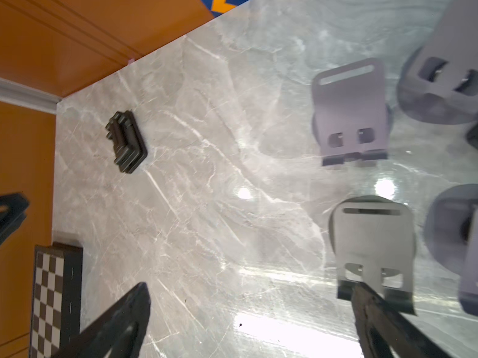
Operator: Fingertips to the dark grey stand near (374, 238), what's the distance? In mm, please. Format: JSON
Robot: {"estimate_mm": 133}
